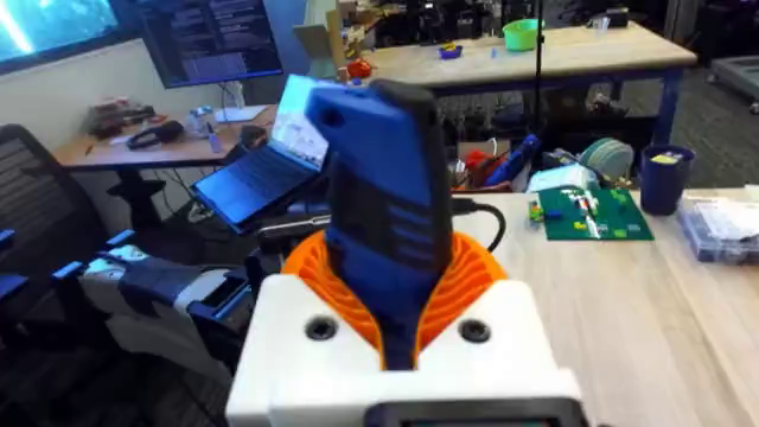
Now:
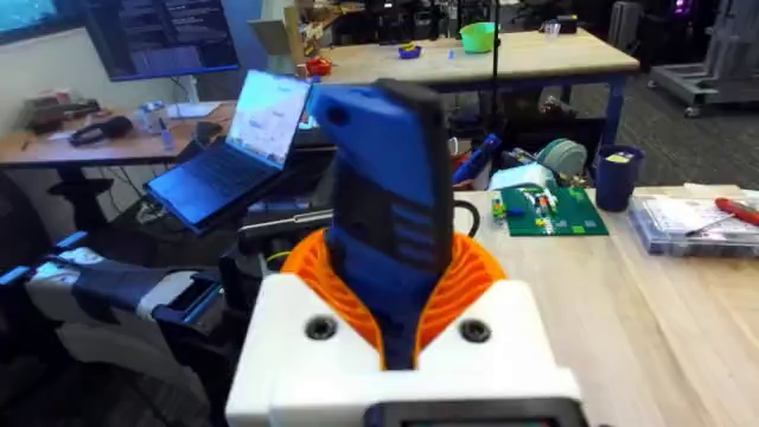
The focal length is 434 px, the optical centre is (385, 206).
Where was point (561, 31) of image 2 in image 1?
[610, 25]
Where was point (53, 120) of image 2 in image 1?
[114, 125]
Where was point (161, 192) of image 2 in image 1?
[207, 193]
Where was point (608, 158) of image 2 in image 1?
[654, 159]
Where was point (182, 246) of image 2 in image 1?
[228, 244]
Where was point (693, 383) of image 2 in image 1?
[743, 401]
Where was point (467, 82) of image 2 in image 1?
[509, 81]
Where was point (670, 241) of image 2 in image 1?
[722, 247]
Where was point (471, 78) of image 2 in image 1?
[513, 77]
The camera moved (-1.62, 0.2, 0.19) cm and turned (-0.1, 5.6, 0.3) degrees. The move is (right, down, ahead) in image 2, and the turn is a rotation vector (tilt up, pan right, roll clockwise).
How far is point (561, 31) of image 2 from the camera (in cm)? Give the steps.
Match in image 1: (610, 25)
Lens distortion: small
With the camera's turn undone = (610, 25) rotated by (0.1, -5.6, -0.3) degrees = (558, 31)
Shift in x = 558 − 561 = -3 px, too small to triangulate
Depth ≈ 259.3 cm
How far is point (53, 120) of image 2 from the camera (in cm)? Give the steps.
Match in image 1: (114, 125)
Lens distortion: small
With the camera's turn undone = (114, 125) rotated by (0.1, -5.6, -0.3) degrees = (50, 120)
Shift in x = 50 − 53 = -3 px, too small to triangulate
Depth ≈ 196.8 cm
